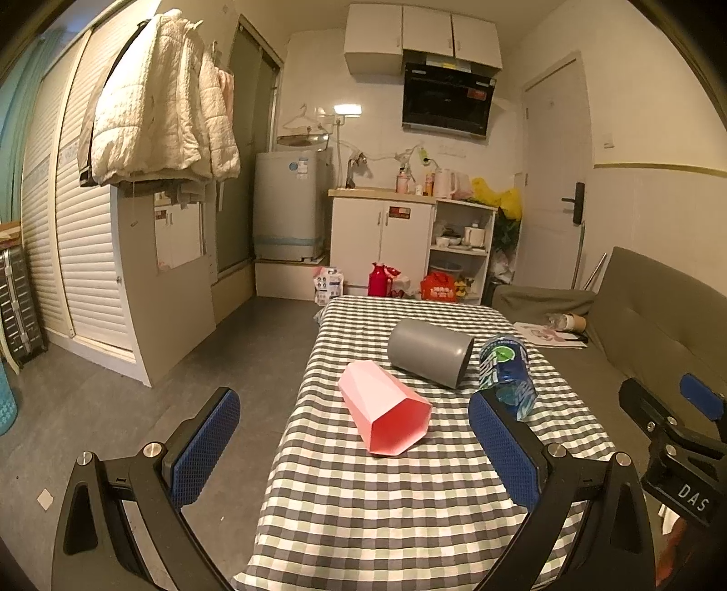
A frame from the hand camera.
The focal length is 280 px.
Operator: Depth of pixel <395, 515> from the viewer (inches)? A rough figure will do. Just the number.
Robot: 7
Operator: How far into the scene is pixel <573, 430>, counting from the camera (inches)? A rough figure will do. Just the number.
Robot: 10
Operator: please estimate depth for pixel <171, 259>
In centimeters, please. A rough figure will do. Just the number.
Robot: 106
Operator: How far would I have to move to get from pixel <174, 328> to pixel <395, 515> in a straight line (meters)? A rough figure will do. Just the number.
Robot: 1.29
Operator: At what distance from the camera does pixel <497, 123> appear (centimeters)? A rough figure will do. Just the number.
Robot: 181
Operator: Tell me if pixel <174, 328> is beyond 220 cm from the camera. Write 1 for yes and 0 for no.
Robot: 0
